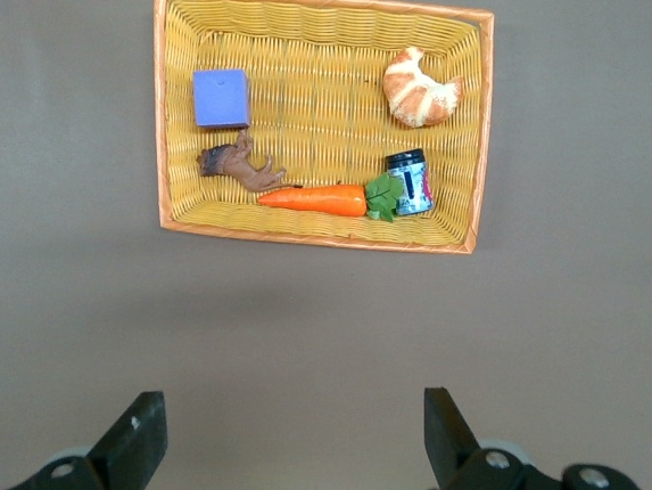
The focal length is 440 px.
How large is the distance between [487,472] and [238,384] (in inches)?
22.76

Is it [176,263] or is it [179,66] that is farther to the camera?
[176,263]

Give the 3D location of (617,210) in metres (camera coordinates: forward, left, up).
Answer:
(0.597, -0.399, 0.048)

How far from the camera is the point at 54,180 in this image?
0.592 meters

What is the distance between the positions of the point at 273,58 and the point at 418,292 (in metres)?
0.368

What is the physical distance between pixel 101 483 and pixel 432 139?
550mm

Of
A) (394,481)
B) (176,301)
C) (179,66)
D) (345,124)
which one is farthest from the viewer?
(394,481)

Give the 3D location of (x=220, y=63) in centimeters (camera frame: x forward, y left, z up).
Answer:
(56.1, 13.7, 23.5)

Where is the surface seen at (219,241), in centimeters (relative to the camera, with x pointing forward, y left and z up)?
(60.4, 14.7, 0.6)

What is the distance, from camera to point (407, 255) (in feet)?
1.994

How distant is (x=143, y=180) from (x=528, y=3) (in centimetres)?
55.3

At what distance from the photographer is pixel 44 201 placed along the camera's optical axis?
1.957 ft

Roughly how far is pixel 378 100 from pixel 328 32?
10.5 cm

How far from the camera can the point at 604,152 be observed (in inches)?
22.97

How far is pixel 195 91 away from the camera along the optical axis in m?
0.511

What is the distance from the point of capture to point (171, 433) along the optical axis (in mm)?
647

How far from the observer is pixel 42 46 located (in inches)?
22.17

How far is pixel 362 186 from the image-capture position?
0.593 m

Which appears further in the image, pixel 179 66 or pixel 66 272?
pixel 66 272

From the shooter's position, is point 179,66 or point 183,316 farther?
point 183,316

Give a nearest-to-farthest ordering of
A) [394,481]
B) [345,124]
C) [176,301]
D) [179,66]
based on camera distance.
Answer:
[179,66] → [345,124] → [176,301] → [394,481]

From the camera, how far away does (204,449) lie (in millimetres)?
651

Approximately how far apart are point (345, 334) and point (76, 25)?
54.3 cm
